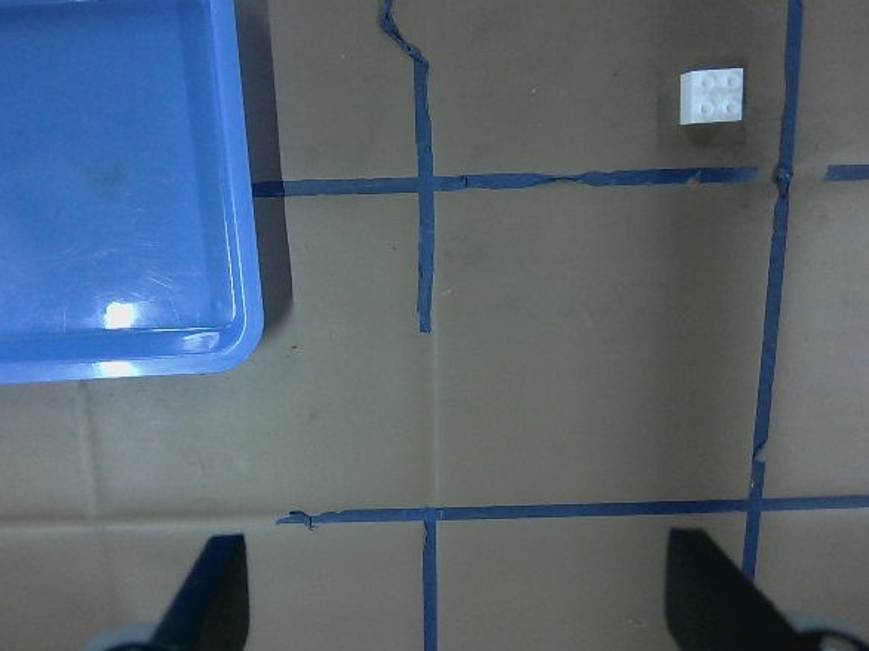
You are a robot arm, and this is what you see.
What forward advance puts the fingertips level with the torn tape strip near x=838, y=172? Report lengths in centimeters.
Around 31.0 cm to go.

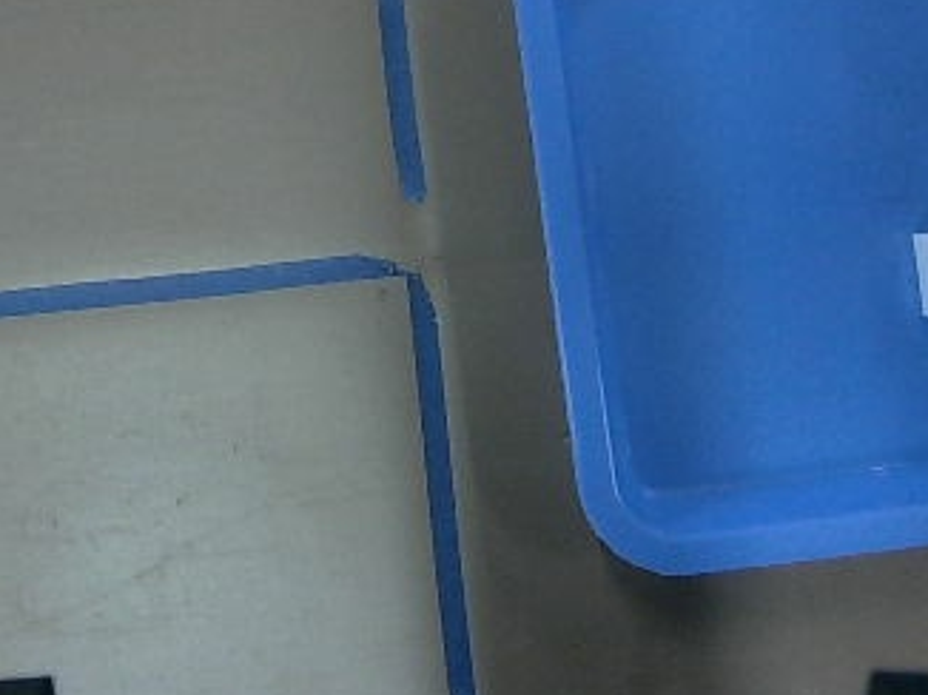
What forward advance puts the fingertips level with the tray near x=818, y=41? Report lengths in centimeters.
Around 36.6 cm to go.

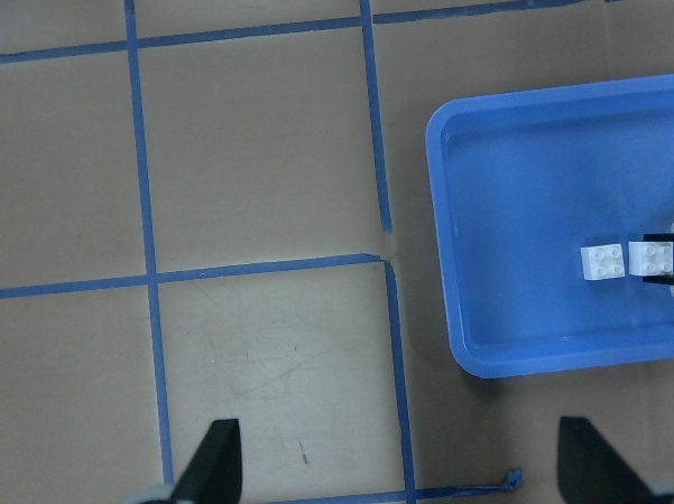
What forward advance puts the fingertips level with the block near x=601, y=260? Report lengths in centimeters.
Around 34.3 cm to go.

